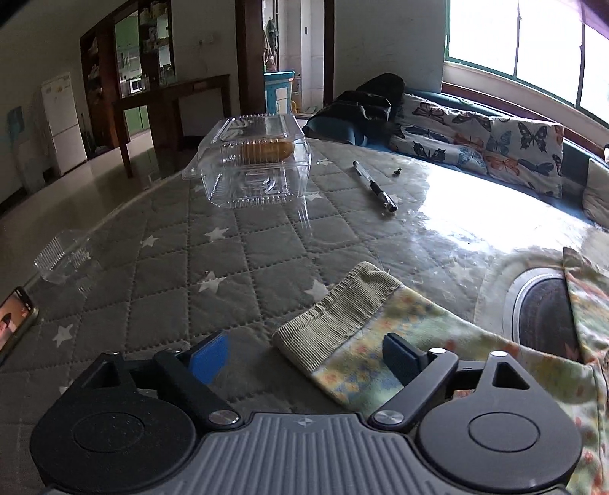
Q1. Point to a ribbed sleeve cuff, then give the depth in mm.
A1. <335, 320>, 183 mm

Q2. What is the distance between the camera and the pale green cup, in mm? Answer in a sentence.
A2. I can't see the pale green cup here.

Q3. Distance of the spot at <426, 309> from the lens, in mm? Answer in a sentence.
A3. It's roughly 187 mm from the lens.

